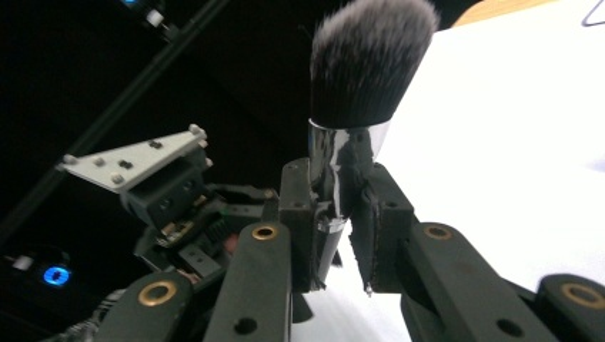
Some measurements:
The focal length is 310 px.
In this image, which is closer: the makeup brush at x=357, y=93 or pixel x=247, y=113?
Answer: The makeup brush at x=357, y=93
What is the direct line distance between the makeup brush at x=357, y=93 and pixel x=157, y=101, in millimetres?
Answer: 1039 mm
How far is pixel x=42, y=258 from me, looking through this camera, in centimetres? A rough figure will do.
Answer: 86 cm
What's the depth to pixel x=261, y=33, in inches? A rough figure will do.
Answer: 42 in
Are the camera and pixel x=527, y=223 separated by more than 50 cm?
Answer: No
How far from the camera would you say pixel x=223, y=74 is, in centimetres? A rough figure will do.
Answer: 106 cm
